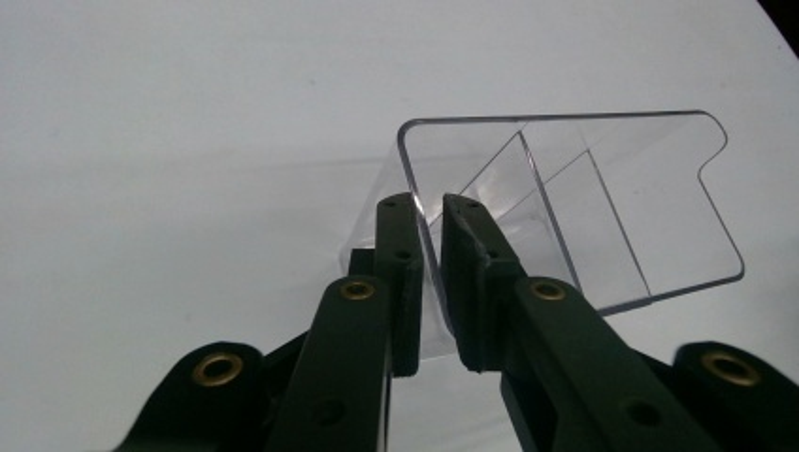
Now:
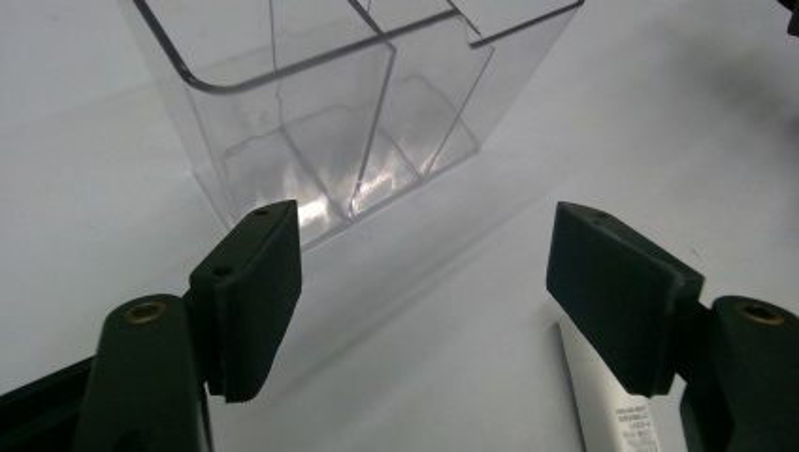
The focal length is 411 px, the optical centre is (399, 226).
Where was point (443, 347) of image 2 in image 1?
out of view
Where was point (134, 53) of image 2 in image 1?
[364, 128]
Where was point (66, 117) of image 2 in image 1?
[303, 169]
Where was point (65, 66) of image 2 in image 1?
[312, 125]
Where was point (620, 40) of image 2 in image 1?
[765, 240]
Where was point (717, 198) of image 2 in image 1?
out of view
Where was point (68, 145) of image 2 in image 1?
[298, 194]
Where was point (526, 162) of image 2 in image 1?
[648, 334]
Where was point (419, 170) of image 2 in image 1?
hidden
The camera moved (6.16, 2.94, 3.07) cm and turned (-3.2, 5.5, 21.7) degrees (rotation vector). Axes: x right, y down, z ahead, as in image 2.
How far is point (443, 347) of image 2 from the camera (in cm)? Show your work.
In image 1: out of view, so can't triangulate
Estimated depth ≈ 16.4 cm
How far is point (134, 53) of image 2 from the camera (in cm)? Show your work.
In image 1: (364, 128)
Lens distortion: small
Without the rotation = (364, 128) rotated by (3.2, -5.5, -21.7) degrees = (285, 130)
Shift in x = 285 − 134 = 151 px
Pixels from centre = 285 − 399 = -114 px
Depth = (focal length × move right − pixels from centre × move ahead) / shift = (411 × 6.16 − (-114) × 3.07) / 151 = (2531.76 − (-349.98)) / 151 = 2881.74 / 151 = 19.1 cm
